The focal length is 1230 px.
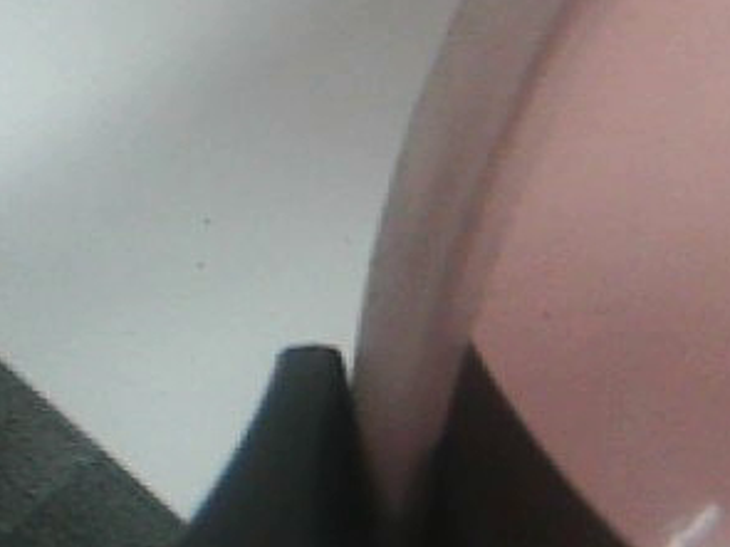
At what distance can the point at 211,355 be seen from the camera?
225 millimetres

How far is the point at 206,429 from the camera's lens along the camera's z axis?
23.3 centimetres

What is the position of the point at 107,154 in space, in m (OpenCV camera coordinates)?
(-0.042, -0.019, 0.202)

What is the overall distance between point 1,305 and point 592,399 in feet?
0.385

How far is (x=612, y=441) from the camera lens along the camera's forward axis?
13.0cm

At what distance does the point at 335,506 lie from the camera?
95 mm

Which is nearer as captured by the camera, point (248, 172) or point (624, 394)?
point (624, 394)

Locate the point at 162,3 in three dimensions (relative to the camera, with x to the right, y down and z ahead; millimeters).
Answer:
(-32, -43, 193)

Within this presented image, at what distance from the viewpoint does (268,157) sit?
0.209 metres

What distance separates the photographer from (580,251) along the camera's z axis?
0.117 metres

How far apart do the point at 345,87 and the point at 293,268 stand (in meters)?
0.034

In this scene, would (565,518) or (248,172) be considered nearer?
(565,518)

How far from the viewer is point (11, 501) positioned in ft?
4.019

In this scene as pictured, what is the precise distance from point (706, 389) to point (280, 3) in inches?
3.86

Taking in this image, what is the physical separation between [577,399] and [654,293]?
0.013 metres

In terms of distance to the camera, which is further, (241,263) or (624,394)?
(241,263)

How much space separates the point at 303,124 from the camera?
208 millimetres
